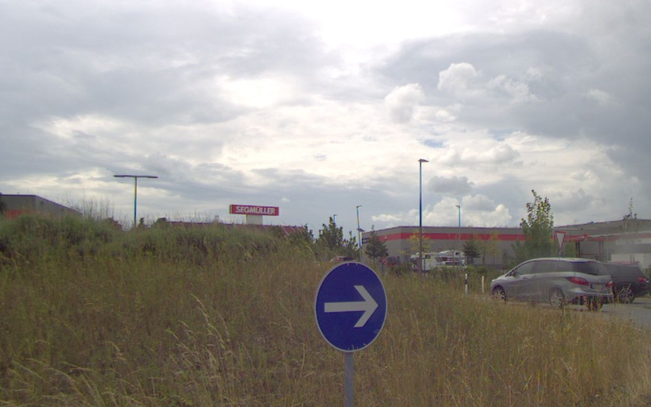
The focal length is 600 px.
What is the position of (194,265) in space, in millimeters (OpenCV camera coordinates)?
(-1966, 904, 8978)

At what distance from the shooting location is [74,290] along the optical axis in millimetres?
6622

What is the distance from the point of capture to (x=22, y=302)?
20.9 feet

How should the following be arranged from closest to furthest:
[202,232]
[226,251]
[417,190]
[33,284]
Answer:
1. [33,284]
2. [226,251]
3. [202,232]
4. [417,190]

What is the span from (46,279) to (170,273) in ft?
6.17

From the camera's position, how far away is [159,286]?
22.3 ft

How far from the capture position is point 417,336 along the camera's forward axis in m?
6.42

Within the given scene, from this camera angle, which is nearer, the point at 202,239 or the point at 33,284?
the point at 33,284

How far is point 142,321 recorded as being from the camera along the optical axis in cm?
633

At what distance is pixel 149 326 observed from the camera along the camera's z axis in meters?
6.10

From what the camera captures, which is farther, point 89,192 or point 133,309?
point 89,192

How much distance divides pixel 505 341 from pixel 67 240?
20.6ft

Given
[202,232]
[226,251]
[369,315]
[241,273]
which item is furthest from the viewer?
[202,232]

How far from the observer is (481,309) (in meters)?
10.5

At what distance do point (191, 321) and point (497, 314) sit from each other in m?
6.20

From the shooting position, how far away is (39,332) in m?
5.57

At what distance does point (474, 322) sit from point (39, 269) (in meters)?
5.96

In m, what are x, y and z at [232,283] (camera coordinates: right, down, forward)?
(-1.23, 1.02, 7.87)

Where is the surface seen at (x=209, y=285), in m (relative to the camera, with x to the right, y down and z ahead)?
(-1.48, 1.00, 7.57)

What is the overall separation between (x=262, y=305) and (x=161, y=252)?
2.23 metres

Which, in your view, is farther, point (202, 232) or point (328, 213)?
point (328, 213)

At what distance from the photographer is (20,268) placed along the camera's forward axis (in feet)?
25.1

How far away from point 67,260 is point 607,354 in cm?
716
